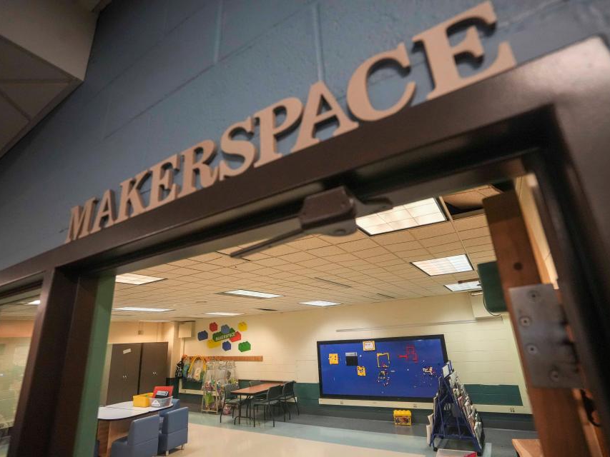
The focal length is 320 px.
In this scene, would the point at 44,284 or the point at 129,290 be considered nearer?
the point at 44,284

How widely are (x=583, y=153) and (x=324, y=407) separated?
9502 millimetres

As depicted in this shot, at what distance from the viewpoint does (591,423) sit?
1.68ft

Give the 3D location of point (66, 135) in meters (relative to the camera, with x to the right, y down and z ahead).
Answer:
(-1.21, -0.47, 1.65)

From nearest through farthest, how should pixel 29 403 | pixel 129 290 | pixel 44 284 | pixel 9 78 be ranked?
pixel 29 403
pixel 44 284
pixel 9 78
pixel 129 290

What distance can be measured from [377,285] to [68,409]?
5.54m

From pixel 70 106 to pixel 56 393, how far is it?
140cm

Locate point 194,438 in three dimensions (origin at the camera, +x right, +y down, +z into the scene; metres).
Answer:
(-2.36, 4.46, 6.87)

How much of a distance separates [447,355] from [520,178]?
24.5ft

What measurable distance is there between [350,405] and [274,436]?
2.43 metres

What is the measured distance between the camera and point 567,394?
0.51 m

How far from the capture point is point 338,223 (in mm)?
670

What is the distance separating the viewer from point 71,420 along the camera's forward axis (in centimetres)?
110

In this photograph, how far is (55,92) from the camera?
67.0 inches

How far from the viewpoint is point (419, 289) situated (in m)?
7.10

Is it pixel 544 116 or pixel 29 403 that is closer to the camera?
pixel 544 116

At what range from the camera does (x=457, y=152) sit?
0.60 meters

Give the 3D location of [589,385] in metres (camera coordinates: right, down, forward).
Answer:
(0.39, 0.21, 0.44)

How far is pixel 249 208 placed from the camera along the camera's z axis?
80 centimetres

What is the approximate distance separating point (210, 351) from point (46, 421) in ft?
36.3

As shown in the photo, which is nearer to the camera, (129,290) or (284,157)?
(284,157)

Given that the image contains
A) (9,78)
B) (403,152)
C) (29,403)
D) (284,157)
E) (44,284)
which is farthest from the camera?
(9,78)

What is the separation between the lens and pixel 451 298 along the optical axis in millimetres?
8059
